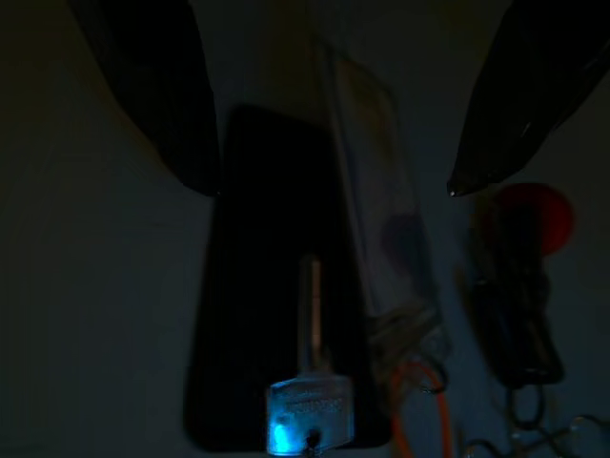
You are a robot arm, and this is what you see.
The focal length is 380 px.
Query: Is point x=485, y=163 out past 5 cm from the camera? Answer yes or no.
Result: yes
Query: What depth would a depth sensor at the camera report for point x=104, y=59? Reply in plain English.
Result: 7.0 cm.
Query: If you measured straight from point x=104, y=59 to point x=591, y=62 with a ruler, what would you get? Reply in plain English.
Result: Somewhere around 8.4 cm.
